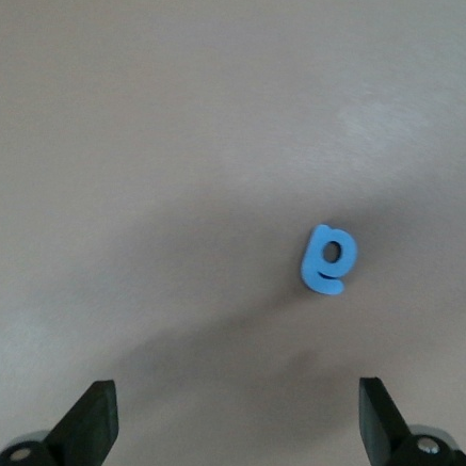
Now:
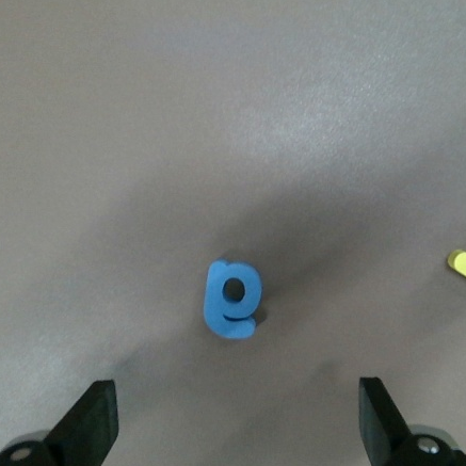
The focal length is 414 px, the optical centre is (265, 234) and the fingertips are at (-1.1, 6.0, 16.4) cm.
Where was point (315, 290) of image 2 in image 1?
[399, 266]
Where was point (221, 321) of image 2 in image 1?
[315, 276]
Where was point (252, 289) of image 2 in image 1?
[348, 253]
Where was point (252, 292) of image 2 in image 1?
[347, 256]
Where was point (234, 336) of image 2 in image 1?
[323, 291]
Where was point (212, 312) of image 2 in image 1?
[309, 268]
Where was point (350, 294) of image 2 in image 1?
[427, 275]
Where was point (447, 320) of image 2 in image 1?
out of view
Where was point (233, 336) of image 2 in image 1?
[322, 291]
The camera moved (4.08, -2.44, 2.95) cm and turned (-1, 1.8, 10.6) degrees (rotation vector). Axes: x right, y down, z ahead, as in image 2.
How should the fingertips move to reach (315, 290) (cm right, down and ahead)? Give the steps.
In image 1: (399, 266)
Lens distortion: small
With the camera's turn undone = (399, 266) rotated by (1, -1.8, -10.6) degrees = (388, 235)
Shift in x = 388 - 315 = 73 px
Pixels from centre = 388 - 265 = 123 px
Depth = (focal length * move right - pixels from centre * move ahead) / shift = (414 * 4.08 - 123 * 2.95) / 73 = (1689.12 - 362.85) / 73 = 1326.27 / 73 = 18.2 cm
Right of the camera = (x - centre x) * depth / focal length = (315 - 265) * 18.2 / 414 = 2.2 cm
Down from the camera = (y - centre y) * depth / focal length = (290 - 234) * 18.2 / 414 = 2.5 cm
Offset = (right, down, depth) - fingertips = (2.2, 2.5, 18.2) - (-1.1, 6.0, 16.4) = (3.3, -3.5, 1.8) cm
Between the fingers? no
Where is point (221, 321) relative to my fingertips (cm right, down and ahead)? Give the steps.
In image 1: (315, 276)
Lens distortion: small
With the camera's turn undone = (315, 276) rotated by (1, -1.8, -10.6) degrees = (308, 260)
Shift in x = 308 - 221 = 87 px
Pixels from centre = 308 - 265 = 43 px
Depth = (focal length * move right - pixels from centre * move ahead) / shift = (414 * 4.08 - 43 * 2.95) / 87 = (1689.12 - 126.85) / 87 = 1562.27 / 87 = 18.0 cm
Right of the camera = (x - centre x) * depth / focal length = (221 - 265) * 18.0 / 414 = -1.9 cm
Down from the camera = (y - centre y) * depth / focal length = (321 - 234) * 18.0 / 414 = 3.8 cm
Offset = (right, down, depth) - fingertips = (-1.9, 3.8, 18.0) - (-1.1, 6.0, 16.4) = (-0.8, -2.2, 1.6) cm
Between the fingers? no
